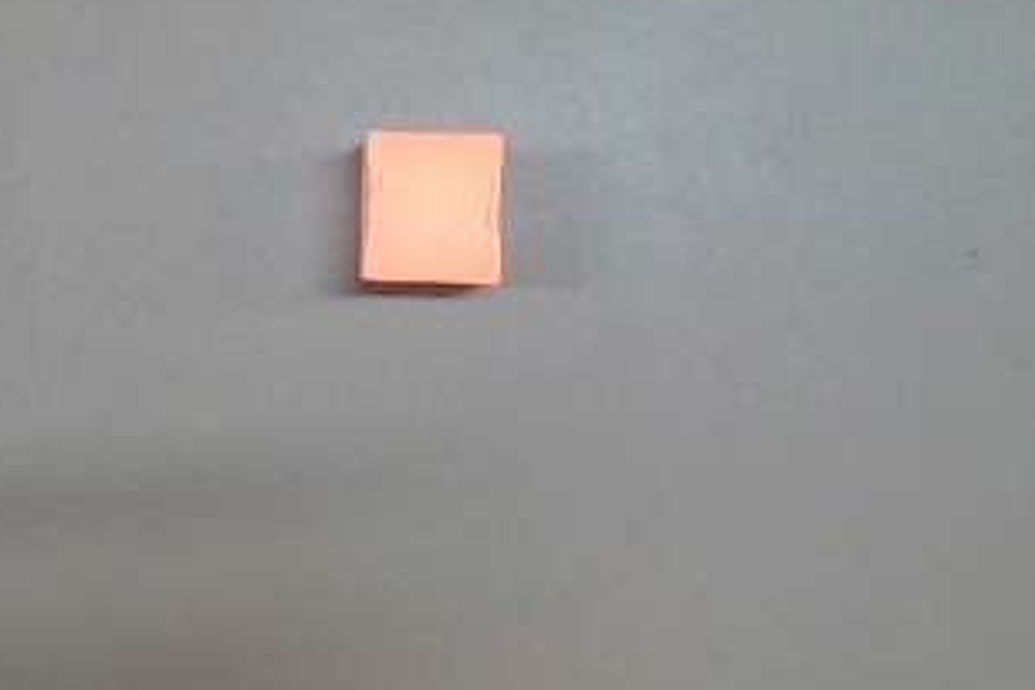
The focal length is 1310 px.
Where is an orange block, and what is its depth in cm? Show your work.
Location: (431, 194)
Edges: (431, 133), (431, 282)
Size in the image = 282 - 133 = 149 px
Real size ~ 6.3 cm
Depth = focal length * real size / size in the image = 1310 * 6.3 / 149 = 55.4 cm
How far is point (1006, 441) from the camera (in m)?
0.618
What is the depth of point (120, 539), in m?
0.637
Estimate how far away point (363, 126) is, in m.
0.602
